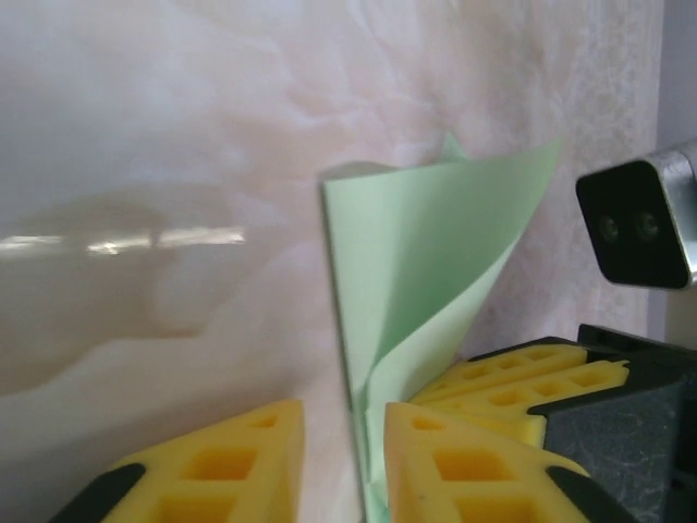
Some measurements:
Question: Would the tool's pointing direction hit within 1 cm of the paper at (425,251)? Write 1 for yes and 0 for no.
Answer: 0

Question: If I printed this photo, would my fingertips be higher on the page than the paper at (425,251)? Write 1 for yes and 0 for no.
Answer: 0

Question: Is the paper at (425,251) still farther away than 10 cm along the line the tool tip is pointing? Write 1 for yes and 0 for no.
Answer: 0

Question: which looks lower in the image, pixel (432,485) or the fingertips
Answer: pixel (432,485)

